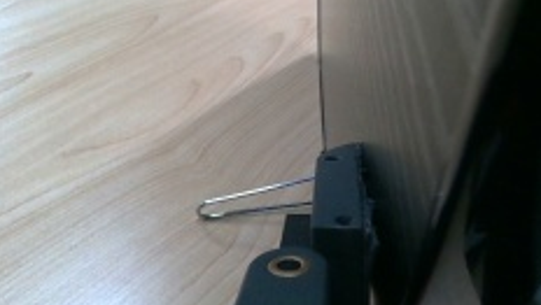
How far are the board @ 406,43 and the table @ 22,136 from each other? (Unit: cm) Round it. 26 cm.
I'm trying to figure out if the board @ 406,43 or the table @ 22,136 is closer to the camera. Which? The board.
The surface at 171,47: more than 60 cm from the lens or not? Nope.
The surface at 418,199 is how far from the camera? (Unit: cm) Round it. 6 cm.
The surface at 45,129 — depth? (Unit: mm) 294 mm.
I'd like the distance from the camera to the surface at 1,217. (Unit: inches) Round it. 10 in.
